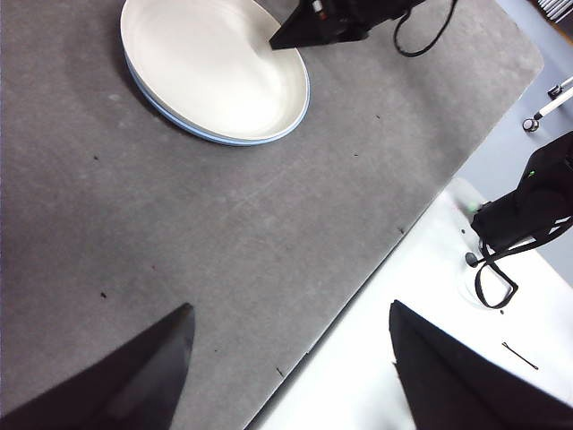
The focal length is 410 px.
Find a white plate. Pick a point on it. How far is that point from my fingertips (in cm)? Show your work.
Where the fingertips would meet: at (296, 313), depth ≈ 12.3 cm
White plate: at (203, 63), depth ≈ 44.4 cm
Ahead = object depth - fingertip depth = 44.4 - 12.3 = 32.1 cm
Right of the fingertips ≈ -9.8 cm
Down from the fingertips ≈ -19.6 cm
Distance = sqrt(ahead^2 + right^2 + down^2) = sqrt(32.1^2 + (-9.8)^2 + (-19.6)^2) = 38.9 cm
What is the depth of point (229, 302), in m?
0.358
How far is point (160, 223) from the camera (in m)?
0.360
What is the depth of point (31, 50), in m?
0.371
